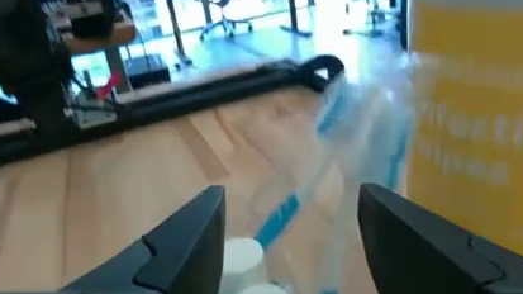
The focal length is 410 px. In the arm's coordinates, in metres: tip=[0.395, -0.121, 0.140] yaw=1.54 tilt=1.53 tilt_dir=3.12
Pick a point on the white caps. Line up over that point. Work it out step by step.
White caps: pixel (243, 279)
Spot straight below the gripper: below the image
Offset right in the image ≈ -0.027 m
Offset up in the image ≈ 0.037 m
Image right, in the arm's axes = (cos(yaw), sin(yaw)) = (cos(1.54), sin(1.54)) = (0.031, 1.000)
Image up, in the arm's axes = (-sin(yaw), cos(yaw)) = (-1.000, 0.031)
Move = offset right × image right + offset up × image up = -0.027 × (0.031, 1.000) + 0.037 × (-1.000, 0.031) = (-0.038, -0.026) m
Target = tip + move = (0.395, -0.121) + (-0.038, -0.026) = (0.357, -0.147) m
Length of the move = √((-0.038)² + (-0.026)²) = 0.046 m
Lined up before moving (within 0.02 m)? 0.046 ≥ 0.02, so no
